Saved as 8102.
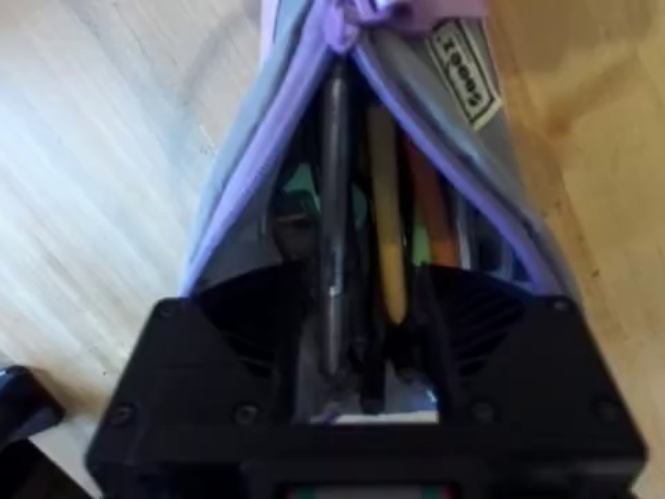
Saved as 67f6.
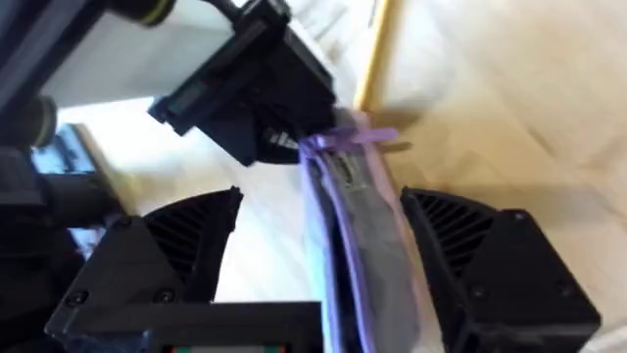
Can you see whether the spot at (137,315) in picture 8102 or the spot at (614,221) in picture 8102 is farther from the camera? The spot at (137,315) in picture 8102 lies farther out.
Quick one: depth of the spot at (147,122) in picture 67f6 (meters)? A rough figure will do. About 0.42 m from the camera.
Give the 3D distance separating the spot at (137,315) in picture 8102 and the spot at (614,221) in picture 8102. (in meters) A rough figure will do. Looks like 0.26 m.
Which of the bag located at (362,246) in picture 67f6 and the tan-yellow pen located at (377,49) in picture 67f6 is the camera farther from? Looks like the tan-yellow pen.
